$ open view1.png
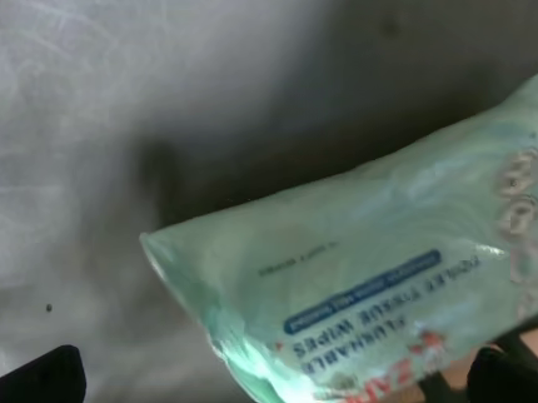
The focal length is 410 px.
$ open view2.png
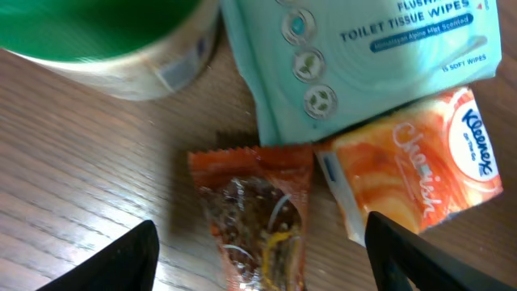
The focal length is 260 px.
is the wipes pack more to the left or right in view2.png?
right
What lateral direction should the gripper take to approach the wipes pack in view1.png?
right
